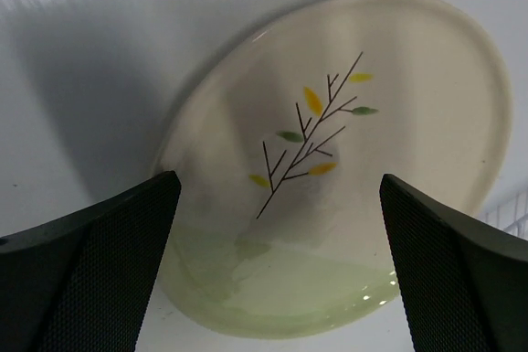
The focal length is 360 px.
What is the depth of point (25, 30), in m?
0.112
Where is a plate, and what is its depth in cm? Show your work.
Position in the image: (364, 86)
Opposite edges: (182, 311), (465, 14)
Size in the image = sqrt((465 - 182)^2 + (311 - 14)^2) = 410 px
Real size ≈ 20.7 cm
Depth = focal length * real size / size in the image = 360 * 20.7 / 410 = 18.2 cm
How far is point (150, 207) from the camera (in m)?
0.121
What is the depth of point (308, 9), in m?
0.141
